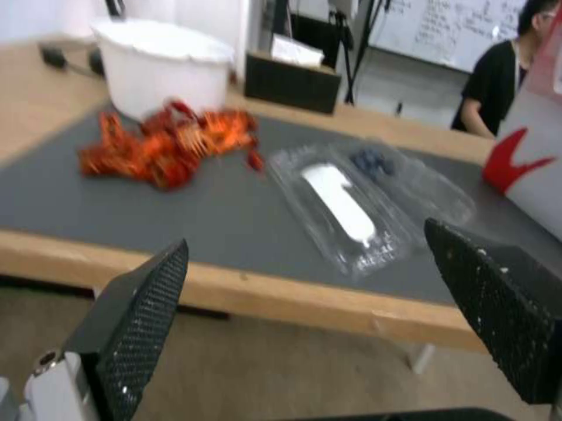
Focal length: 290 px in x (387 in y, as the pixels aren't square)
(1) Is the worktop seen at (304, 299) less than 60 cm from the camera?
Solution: yes
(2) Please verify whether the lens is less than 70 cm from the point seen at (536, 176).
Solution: yes
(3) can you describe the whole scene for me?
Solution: a robot-style gripper faces a table with a dark grey top and a light wood edge. on it are a pile of orange-red crayfish-like things, a white tub, clear plastic packaging and something white with a red marking. behind it there's a whiteboard with writing and a person in a dark top.
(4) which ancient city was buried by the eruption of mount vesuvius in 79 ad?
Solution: pompeii
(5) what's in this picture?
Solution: a gripper's two dark fingers are in front of a table holding red crayfish-like items, a white tub and some clear plastic packaging.
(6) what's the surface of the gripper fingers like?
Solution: they're dark with a fine, bumpy grid-like texture.
